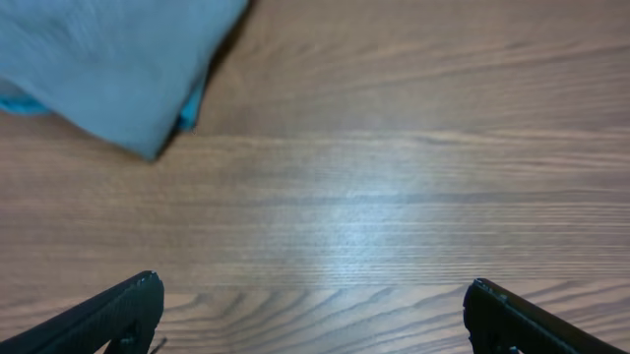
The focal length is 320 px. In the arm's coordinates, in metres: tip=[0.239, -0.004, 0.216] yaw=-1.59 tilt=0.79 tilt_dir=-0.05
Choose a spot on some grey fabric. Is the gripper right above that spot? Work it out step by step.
Grey fabric: at (105, 57)
Where the gripper would land: (307, 290)
Offset right in the image ~ -0.191 m
Offset up in the image ~ 0.202 m
Image right, in the arm's axes = (cos(yaw), sin(yaw)) = (cos(-1.59), sin(-1.59)) = (-0.019, -1.000)
Image up, in the arm's axes = (-sin(yaw), cos(yaw)) = (1.000, -0.019)
Move = offset right * image right + offset up * image up = -0.191 * (-0.019, -1.000) + 0.202 * (1.000, -0.019) = (0.206, 0.187) m
New position = tip + move = (0.239, -0.004) + (0.206, 0.187) = (0.445, 0.183) m
Length of the move = sqrt(0.206**2 + 0.187**2) = 0.278 m
Lined up (within 0.02 m)? 0.278 >= 0.02, so no
